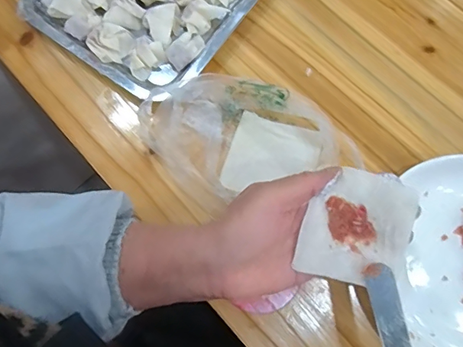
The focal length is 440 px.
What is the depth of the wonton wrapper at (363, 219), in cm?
32.0
